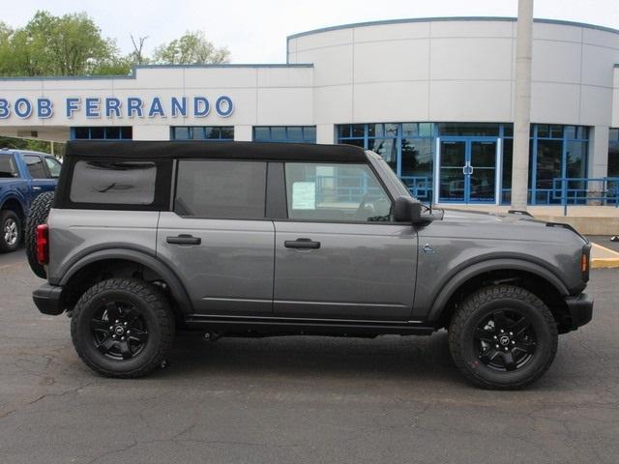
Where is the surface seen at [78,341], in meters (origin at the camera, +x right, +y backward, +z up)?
(-1.78, -4.88, -0.85)

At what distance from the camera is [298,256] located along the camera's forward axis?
470cm

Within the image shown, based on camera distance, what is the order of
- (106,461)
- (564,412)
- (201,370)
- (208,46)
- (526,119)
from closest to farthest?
(106,461), (564,412), (201,370), (526,119), (208,46)

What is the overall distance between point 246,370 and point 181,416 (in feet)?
3.46

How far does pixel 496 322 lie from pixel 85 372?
3277 mm

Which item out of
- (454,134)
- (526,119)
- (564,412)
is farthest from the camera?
(454,134)

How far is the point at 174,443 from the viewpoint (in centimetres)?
383

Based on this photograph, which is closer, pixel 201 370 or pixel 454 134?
pixel 201 370

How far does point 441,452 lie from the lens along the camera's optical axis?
371 cm

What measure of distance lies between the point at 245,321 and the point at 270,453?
4.36 ft

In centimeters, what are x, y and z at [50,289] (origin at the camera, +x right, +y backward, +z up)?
(-200, -489, -44)

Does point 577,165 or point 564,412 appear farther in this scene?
point 577,165

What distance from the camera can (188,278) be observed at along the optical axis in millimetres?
4777

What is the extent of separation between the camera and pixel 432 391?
4.76 metres

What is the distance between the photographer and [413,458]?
3.63 m

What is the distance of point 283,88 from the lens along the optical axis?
23750 millimetres

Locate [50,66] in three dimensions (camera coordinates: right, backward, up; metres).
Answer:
(-25.36, -62.03, 16.26)

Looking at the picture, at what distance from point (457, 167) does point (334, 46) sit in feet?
20.5

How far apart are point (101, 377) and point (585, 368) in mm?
3998

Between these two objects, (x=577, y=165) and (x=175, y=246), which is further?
(x=577, y=165)

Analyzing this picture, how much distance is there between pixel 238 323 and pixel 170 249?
0.76m

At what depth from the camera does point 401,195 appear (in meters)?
4.80

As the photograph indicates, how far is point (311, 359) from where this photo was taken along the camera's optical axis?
220 inches
